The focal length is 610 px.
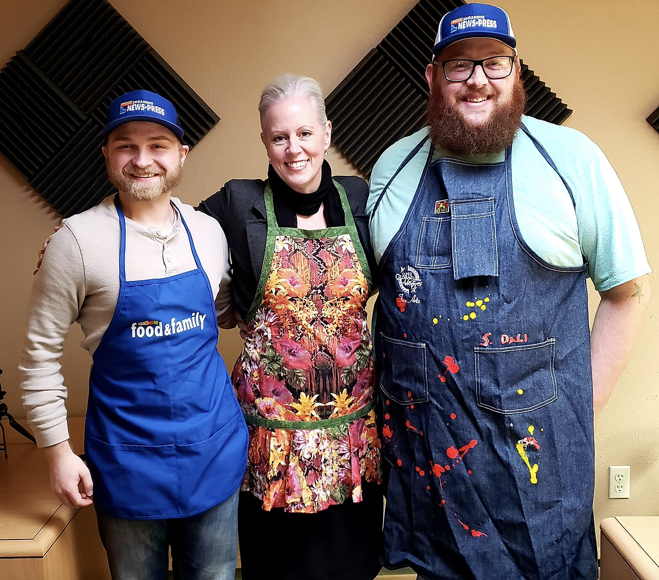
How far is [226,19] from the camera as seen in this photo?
7.95ft

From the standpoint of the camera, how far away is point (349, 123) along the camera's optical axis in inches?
98.2

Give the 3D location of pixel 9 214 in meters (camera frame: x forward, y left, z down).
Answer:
(2.50, 1.32, -0.31)

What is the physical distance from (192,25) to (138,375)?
1582 millimetres

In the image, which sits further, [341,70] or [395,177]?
[341,70]

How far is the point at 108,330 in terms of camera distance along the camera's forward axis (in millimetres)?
1466

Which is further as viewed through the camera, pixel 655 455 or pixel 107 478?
pixel 655 455

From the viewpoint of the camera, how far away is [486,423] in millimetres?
1511

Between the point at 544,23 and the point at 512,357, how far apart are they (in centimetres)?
161

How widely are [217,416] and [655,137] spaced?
6.89 feet

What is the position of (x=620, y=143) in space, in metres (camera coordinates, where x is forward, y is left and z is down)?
(2.49, -1.20, -0.60)

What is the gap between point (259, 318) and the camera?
1.70 meters

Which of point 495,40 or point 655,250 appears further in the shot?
point 655,250

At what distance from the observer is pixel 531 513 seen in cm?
150

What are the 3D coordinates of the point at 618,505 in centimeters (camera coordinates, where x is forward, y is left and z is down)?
(270, -128, 96)

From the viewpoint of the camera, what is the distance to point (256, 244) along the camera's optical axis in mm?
1676

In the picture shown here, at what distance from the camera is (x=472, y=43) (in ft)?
5.11

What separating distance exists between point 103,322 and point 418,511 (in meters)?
0.95

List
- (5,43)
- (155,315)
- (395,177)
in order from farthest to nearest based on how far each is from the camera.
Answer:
1. (5,43)
2. (395,177)
3. (155,315)

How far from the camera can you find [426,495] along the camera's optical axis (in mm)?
1607

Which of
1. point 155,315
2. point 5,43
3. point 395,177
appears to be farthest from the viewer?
point 5,43

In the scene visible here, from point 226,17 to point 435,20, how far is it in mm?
836

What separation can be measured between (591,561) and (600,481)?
124 centimetres
